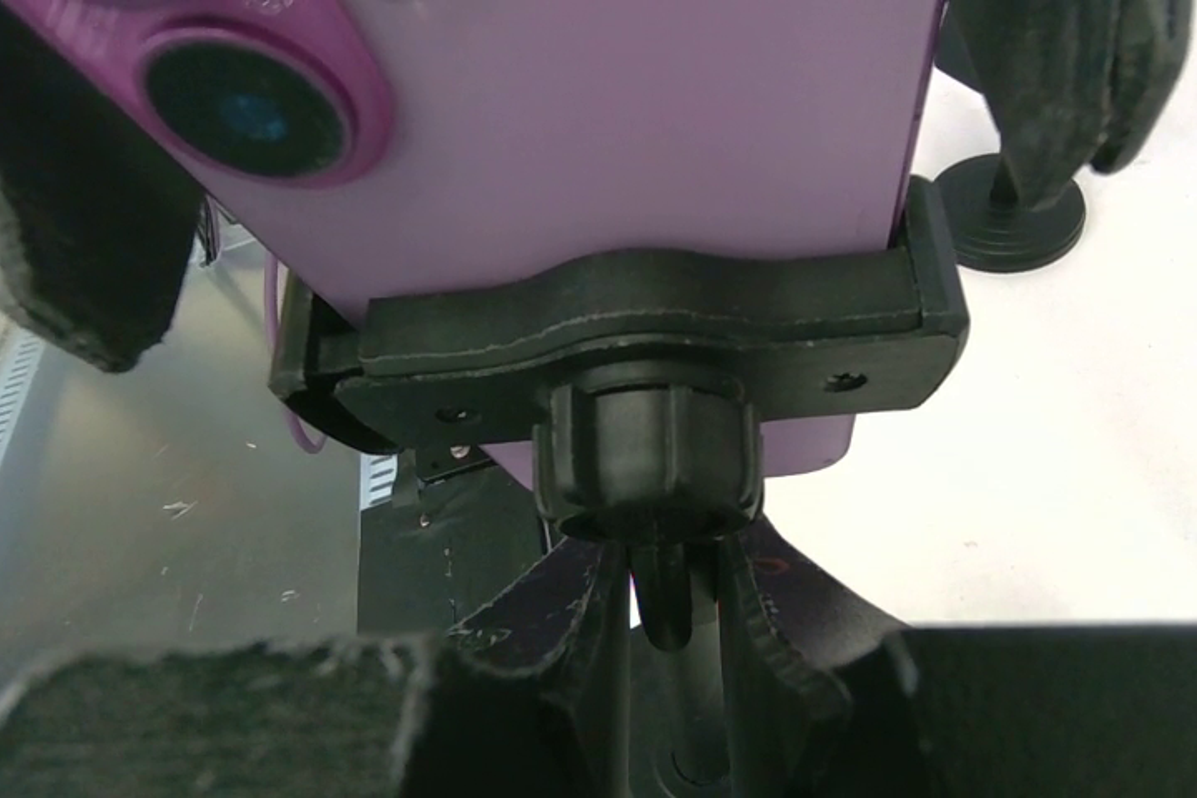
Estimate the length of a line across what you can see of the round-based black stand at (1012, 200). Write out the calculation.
Actual size: about 8.7 cm
Opposite edges: (1000, 157), (1032, 269)
Size in the image = sqrt((1032 - 1000)^2 + (269 - 157)^2) = 116 px
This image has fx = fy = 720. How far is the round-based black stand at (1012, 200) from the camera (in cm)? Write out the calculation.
Distance = focal length * actual size / size in the image = 720 * 8.7 / 116 = 54.0 cm
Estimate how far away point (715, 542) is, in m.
0.109
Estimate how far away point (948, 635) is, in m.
0.035
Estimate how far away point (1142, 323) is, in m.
0.462
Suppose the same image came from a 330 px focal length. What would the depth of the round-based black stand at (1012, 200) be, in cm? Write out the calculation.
Distance = focal length * actual size / size in the image = 330 * 8.7 / 116 = 24.7 cm
